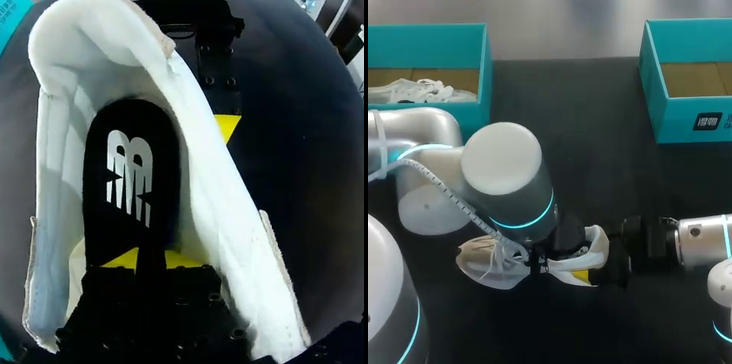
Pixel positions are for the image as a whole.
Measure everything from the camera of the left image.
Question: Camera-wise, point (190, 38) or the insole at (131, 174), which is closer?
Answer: The insole at (131, 174)

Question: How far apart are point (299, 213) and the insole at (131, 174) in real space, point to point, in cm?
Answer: 14.5 cm

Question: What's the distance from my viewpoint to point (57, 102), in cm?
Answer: 5.9 cm

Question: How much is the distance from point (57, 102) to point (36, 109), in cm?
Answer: 15.9 cm

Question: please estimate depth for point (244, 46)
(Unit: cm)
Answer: 15.7 cm

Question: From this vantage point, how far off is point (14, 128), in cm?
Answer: 15.1 cm

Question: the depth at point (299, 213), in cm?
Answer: 14.0 cm

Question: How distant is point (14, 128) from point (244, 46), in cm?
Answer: 29.6 cm

